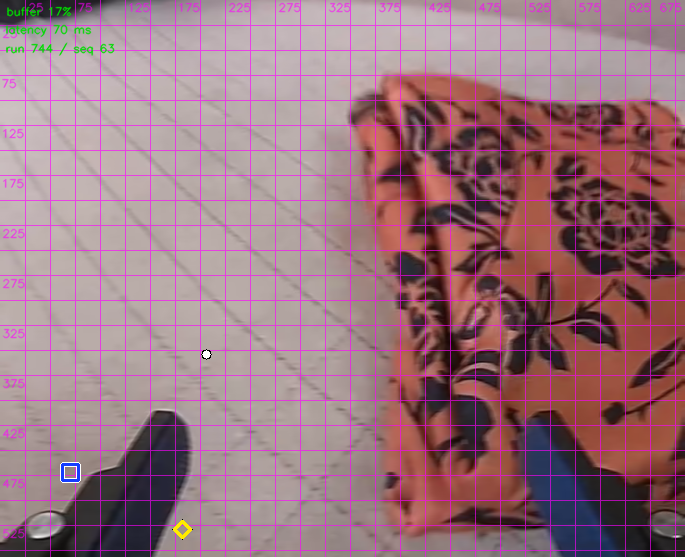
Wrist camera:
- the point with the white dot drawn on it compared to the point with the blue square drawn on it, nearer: the point with the blue square drawn on it
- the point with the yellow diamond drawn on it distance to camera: 192 millimeters
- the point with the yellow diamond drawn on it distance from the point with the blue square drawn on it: 57 millimeters
